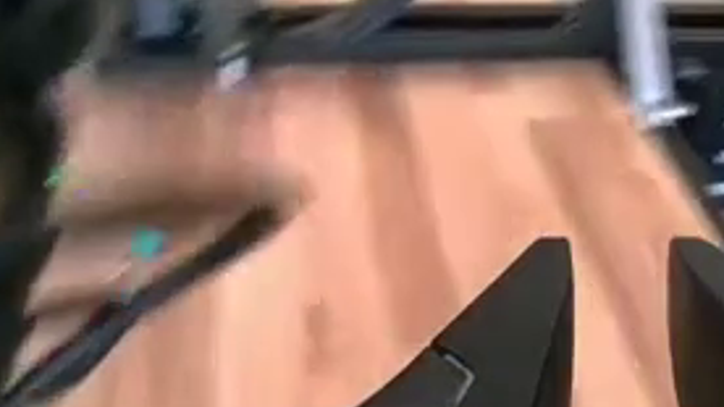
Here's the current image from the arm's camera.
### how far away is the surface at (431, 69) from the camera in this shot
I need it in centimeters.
71.0

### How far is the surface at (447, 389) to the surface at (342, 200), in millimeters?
507

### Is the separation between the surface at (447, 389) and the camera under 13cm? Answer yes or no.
yes

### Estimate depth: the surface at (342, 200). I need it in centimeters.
57.4

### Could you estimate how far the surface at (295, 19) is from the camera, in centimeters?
72.4

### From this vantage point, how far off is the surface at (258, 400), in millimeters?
454

